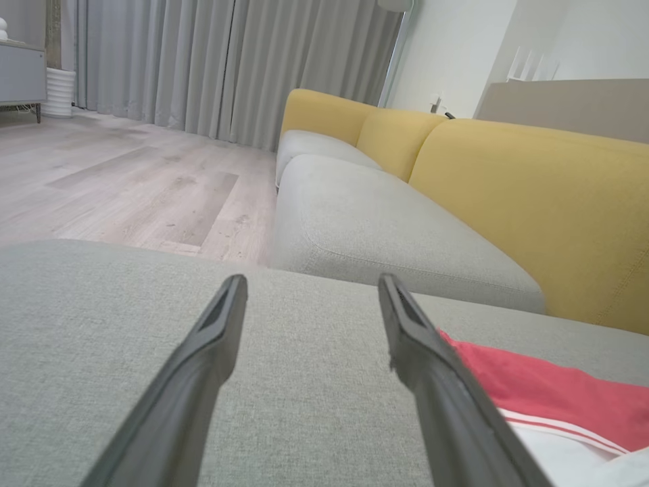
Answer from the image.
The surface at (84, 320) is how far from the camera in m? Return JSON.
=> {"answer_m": 0.24}
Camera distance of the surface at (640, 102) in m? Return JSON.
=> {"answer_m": 0.96}
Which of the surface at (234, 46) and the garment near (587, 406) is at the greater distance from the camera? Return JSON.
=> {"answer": "surface at (234, 46)"}
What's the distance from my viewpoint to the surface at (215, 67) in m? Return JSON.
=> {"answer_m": 3.18}
